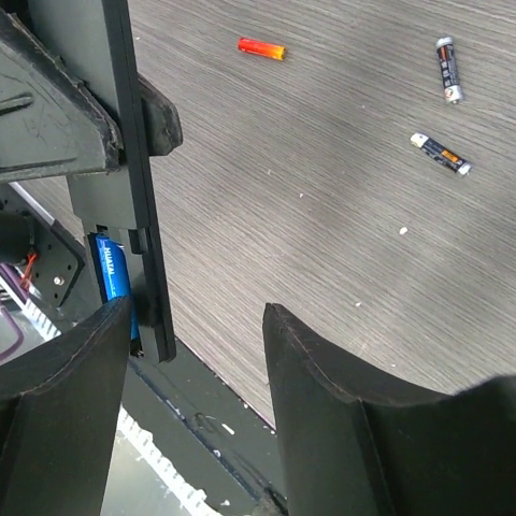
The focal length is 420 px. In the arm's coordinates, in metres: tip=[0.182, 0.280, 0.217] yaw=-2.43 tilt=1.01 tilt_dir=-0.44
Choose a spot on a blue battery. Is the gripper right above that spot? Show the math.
Blue battery: pixel (112, 258)
Going straight down, the gripper lands at: (343, 285)
Offset right in the picture ~ -0.025 m
Offset up in the picture ~ 0.017 m
Picture right, in the arm's axes = (cos(yaw), sin(yaw)) = (cos(-2.43), sin(-2.43)) = (-0.757, -0.653)
Picture up, in the arm's axes = (-sin(yaw), cos(yaw)) = (0.653, -0.757)
Move = offset right * picture right + offset up * picture up = -0.025 * (-0.757, -0.653) + 0.017 * (0.653, -0.757) = (0.030, 0.003) m
Goal = tip + move = (0.182, 0.280) + (0.030, 0.003) = (0.212, 0.283) m
Length of the move = sqrt(0.030**2 + 0.003**2) = 0.030 m
Lined up (within 0.02 m)? 0.030 >= 0.02, so no
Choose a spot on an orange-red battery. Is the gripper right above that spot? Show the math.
Orange-red battery: pixel (272, 51)
Going straight down, the gripper lands at: (343, 285)
Offset right in the picture ~ -0.051 m
Offset up in the picture ~ 0.186 m
Picture right, in the arm's axes = (cos(yaw), sin(yaw)) = (cos(-2.43), sin(-2.43)) = (-0.757, -0.653)
Picture up, in the arm's axes = (-sin(yaw), cos(yaw)) = (0.653, -0.757)
Move = offset right * picture right + offset up * picture up = -0.051 * (-0.757, -0.653) + 0.186 * (0.653, -0.757) = (0.160, -0.107) m
Goal = tip + move = (0.182, 0.280) + (0.160, -0.107) = (0.342, 0.173) m
Length of the move = sqrt(0.160**2 + (-0.107)**2) = 0.192 m
Lined up (within 0.02 m)? 0.192 >= 0.02, so no
